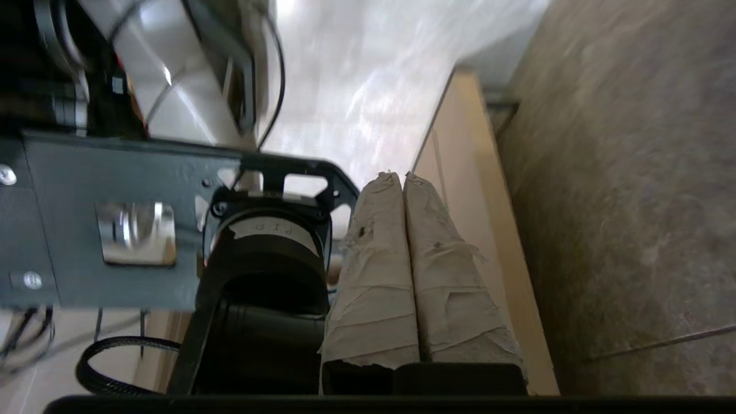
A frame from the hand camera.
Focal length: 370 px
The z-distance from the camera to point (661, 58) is 41.9 cm.
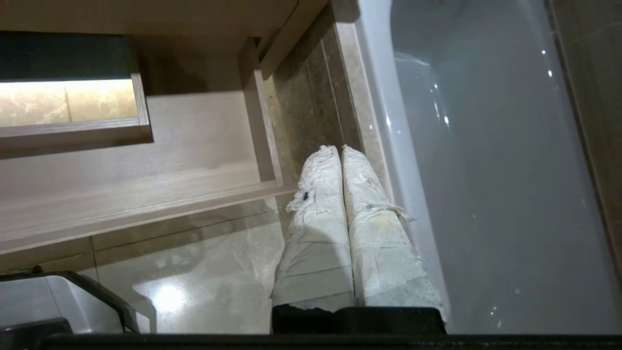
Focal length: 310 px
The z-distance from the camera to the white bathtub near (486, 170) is 117.5 cm.
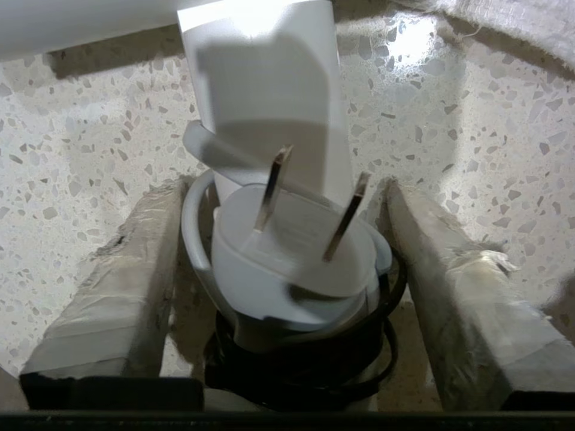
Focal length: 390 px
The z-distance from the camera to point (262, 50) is 9.6 cm.
